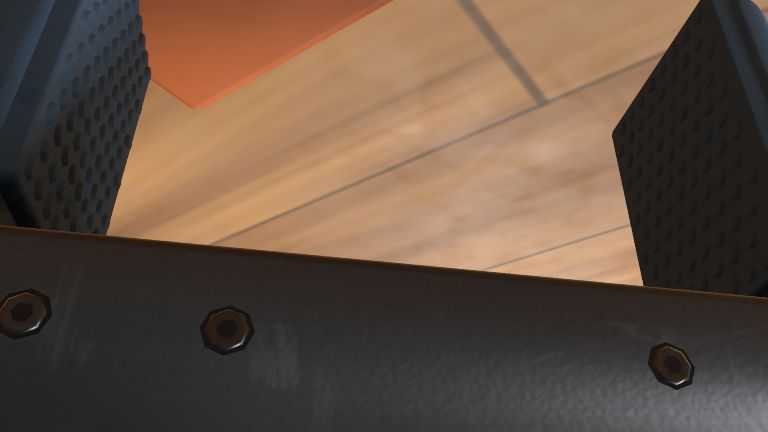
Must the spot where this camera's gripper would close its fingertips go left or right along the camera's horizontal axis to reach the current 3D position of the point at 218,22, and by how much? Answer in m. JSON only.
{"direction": "left", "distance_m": 0.043}

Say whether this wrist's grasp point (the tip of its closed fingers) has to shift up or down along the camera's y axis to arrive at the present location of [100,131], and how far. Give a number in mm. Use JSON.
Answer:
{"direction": "down", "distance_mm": 20}

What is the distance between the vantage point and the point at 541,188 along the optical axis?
338mm

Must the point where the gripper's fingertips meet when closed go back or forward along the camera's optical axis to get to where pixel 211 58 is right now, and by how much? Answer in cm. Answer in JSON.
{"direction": "forward", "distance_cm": 4.7}

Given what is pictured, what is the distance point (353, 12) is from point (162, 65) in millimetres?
52

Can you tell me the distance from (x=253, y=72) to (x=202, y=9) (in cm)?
2.2

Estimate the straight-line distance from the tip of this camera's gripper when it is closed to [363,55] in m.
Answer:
0.143

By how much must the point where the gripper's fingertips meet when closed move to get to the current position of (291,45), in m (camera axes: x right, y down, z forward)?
(-0.027, -0.009, 0.043)

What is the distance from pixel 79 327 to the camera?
0.061m

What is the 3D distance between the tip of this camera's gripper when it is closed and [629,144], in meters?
0.050

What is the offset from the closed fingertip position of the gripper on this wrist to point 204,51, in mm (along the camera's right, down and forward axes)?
(-49, -8, 45)

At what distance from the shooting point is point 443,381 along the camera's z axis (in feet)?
0.210

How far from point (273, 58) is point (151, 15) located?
30 mm

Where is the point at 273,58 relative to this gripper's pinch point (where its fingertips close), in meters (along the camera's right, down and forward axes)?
(-0.032, -0.007, 0.047)

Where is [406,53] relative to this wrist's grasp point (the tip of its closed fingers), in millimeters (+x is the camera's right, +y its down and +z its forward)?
(4, -29, 139)

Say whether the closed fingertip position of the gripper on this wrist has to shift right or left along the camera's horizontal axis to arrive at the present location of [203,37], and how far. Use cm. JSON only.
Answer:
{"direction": "left", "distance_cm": 4.8}

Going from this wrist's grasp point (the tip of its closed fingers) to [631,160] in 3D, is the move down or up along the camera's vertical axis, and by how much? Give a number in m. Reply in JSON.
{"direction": "down", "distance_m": 0.022}

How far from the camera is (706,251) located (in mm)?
109

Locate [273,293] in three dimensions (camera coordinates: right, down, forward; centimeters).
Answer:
(-1.1, 0.7, 6.6)

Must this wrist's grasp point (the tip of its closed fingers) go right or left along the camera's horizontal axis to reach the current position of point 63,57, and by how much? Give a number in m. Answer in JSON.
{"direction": "left", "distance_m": 0.045}
